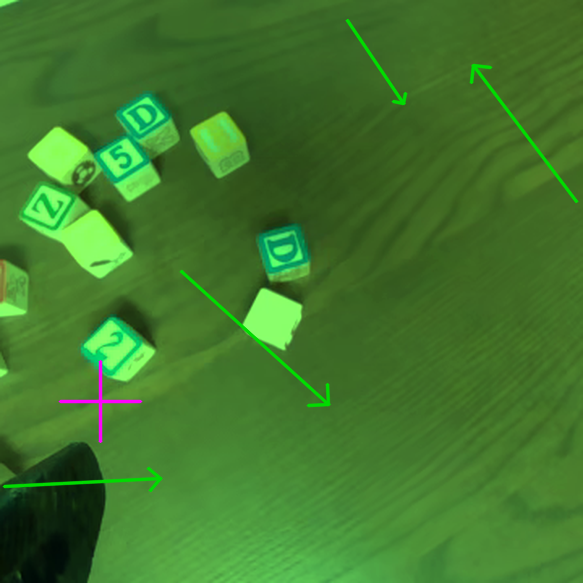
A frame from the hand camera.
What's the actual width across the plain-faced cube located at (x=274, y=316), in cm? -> A gripper closing on the plain-faced cube located at (x=274, y=316) needs an opening of about 3 cm.
